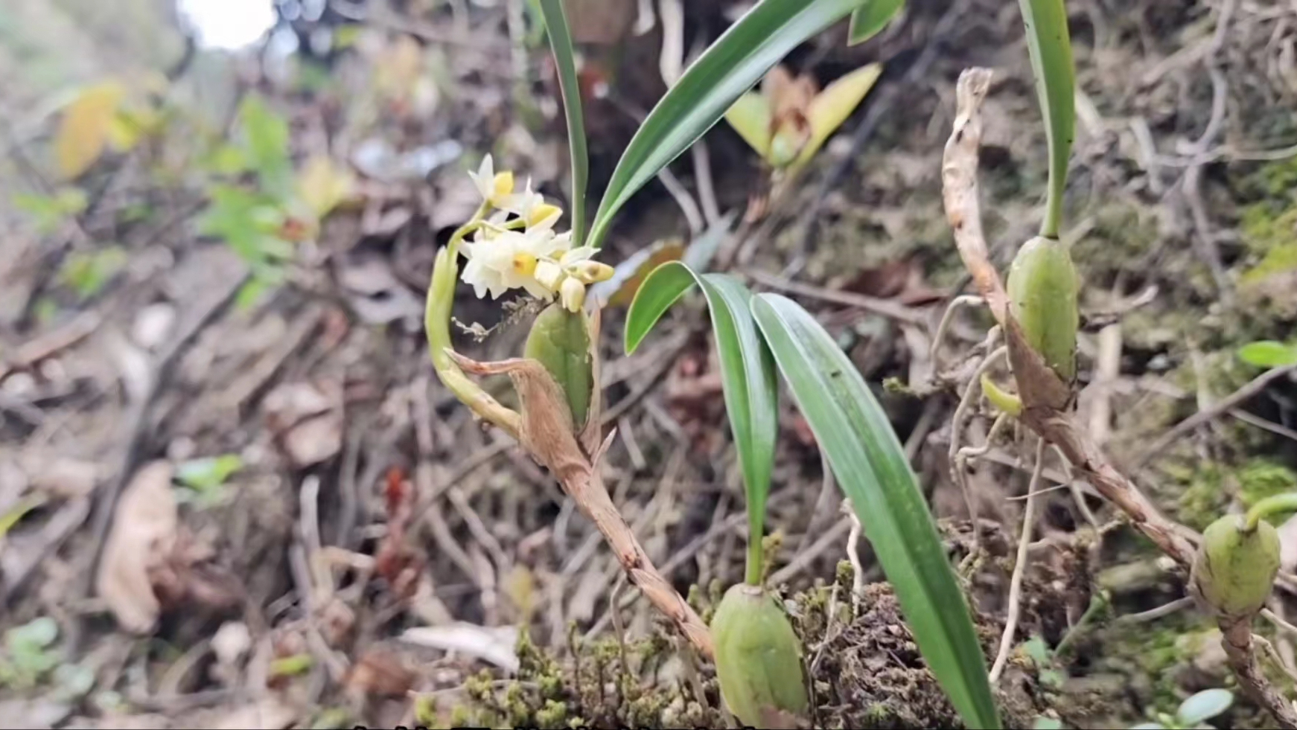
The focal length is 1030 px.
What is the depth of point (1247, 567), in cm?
13.5
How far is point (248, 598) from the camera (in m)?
0.294
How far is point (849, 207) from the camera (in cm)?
30.8
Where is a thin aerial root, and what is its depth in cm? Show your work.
Location: (1018, 568)
Endpoints: (998, 679), (1041, 438)
Size in the image = sqrt((1041 - 998)^2 + (679 - 438)^2) = 245 px
Real size: about 3.9 cm
Distance from the camera = focal length * real size / size in the image = 1030 * 3.9 / 245 = 16.4 cm
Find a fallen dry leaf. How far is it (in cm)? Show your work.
Location: (138, 548)
Endpoints: (122, 628), (155, 462)
Size in the image = sqrt((155 - 122)^2 + (628 - 462)^2) = 169 px
Real size: about 5.1 cm
Distance from the camera = focal length * real size / size in the image = 1030 * 5.1 / 169 = 31.1 cm
